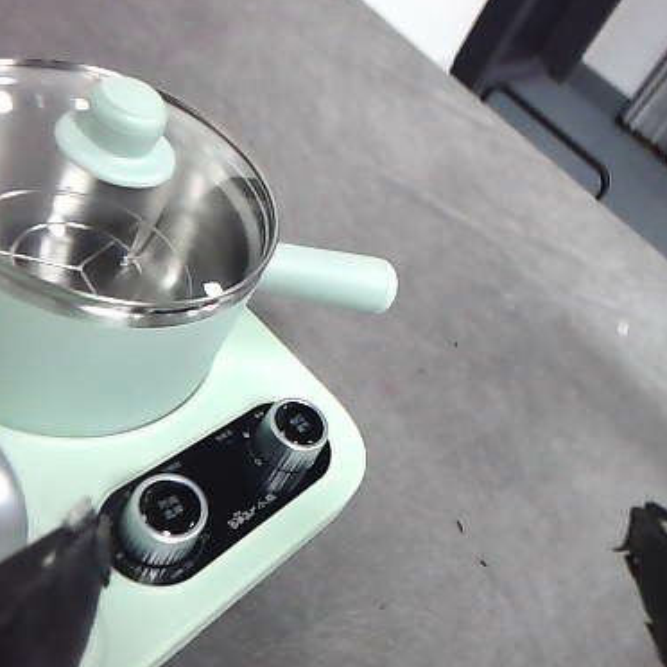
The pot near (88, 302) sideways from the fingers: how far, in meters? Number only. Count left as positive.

+0.107

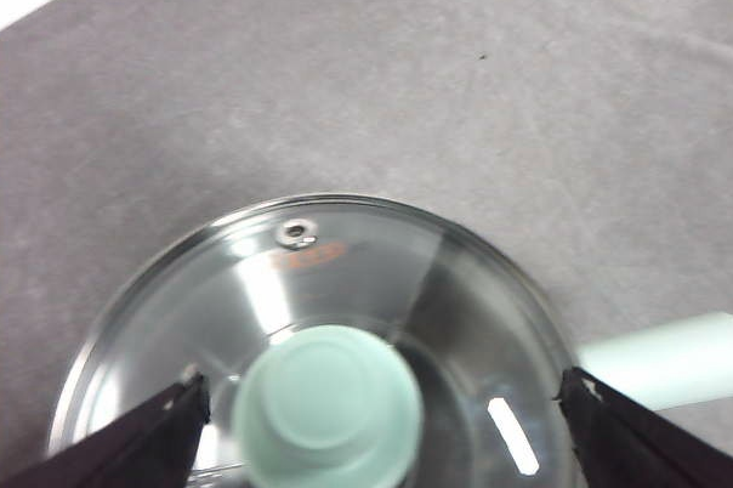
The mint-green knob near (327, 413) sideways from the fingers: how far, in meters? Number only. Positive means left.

+0.015

